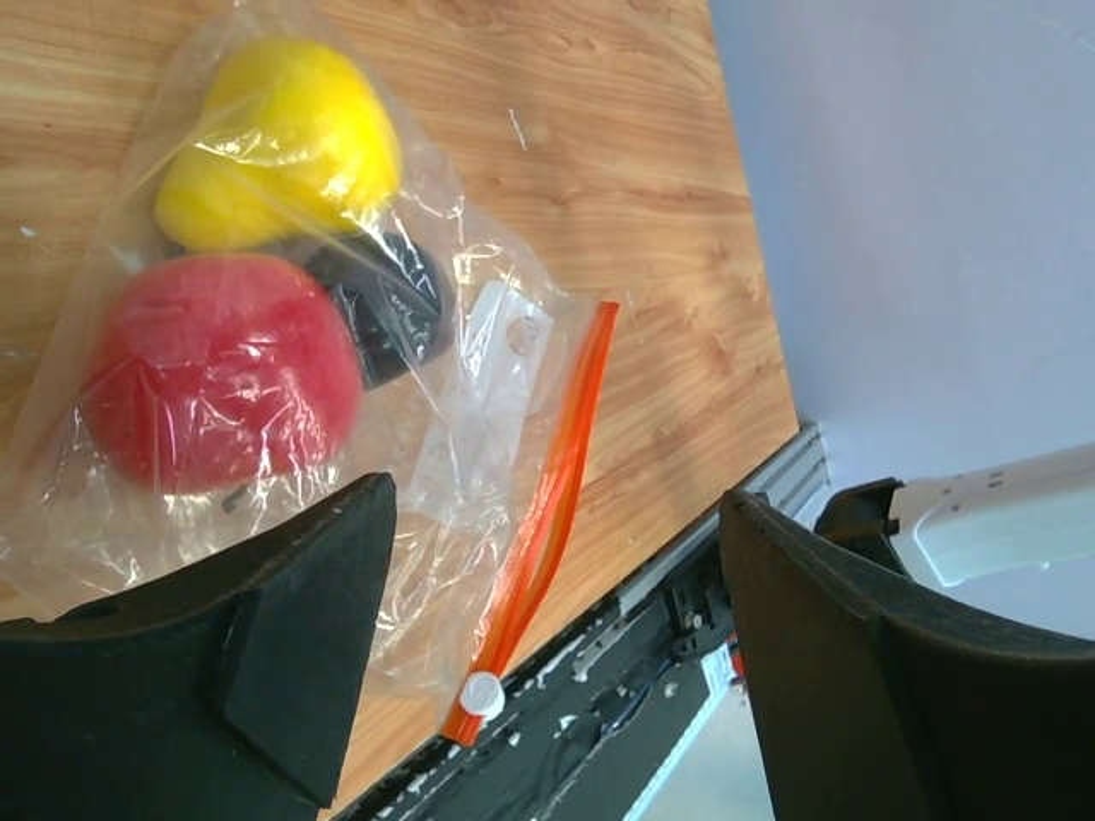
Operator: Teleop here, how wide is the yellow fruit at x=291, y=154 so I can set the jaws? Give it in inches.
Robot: 2.8 in
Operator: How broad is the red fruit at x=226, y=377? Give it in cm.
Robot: 7.7 cm
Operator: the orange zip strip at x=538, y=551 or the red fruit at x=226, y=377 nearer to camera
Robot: the red fruit
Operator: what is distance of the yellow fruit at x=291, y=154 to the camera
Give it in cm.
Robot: 21.8 cm
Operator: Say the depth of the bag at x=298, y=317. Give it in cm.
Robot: 20.1 cm
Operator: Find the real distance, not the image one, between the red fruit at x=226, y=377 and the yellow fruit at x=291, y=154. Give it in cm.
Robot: 8.5 cm
